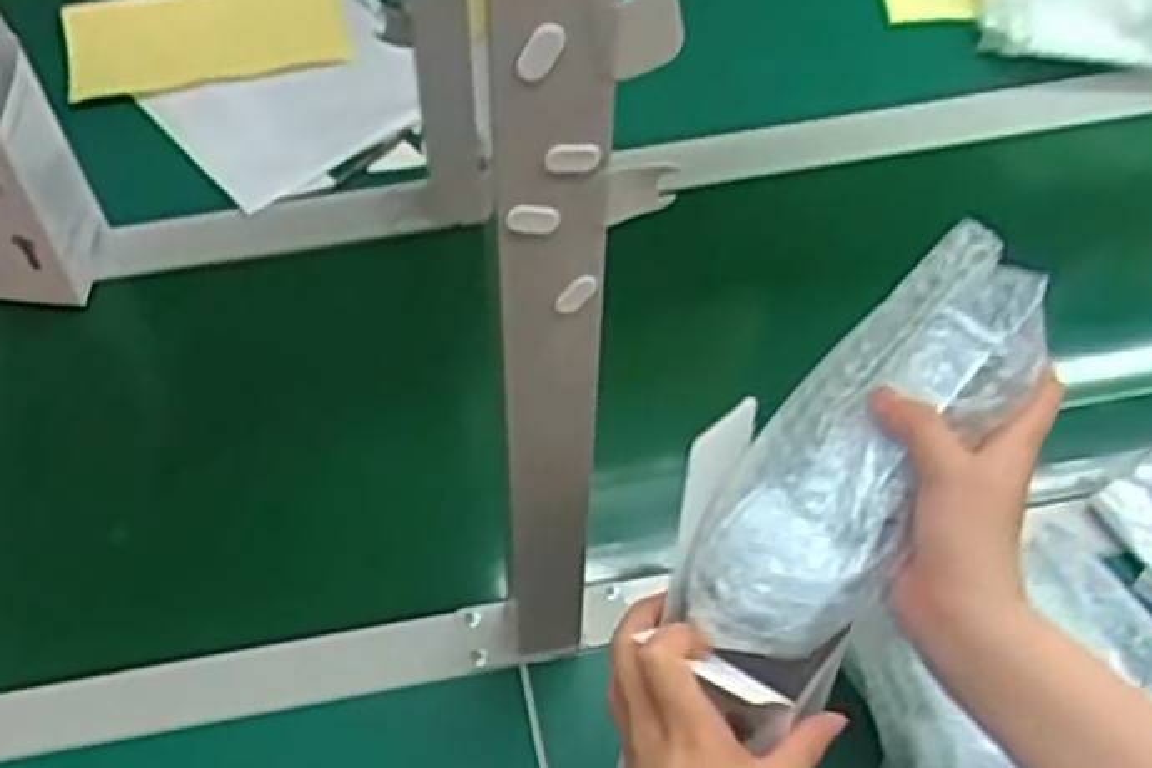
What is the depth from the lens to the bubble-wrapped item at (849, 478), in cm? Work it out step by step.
Edges: (1003, 244), (709, 640)
Real size across the view: about 20.3 cm
Size in the image = sqrt((1003 - 709)^2 + (640 - 244)^2) = 493 px
Focal length: about 1230 px
Distance from the camera = focal length * real size / size in the image = 1230 * 20.3 / 493 = 50.6 cm
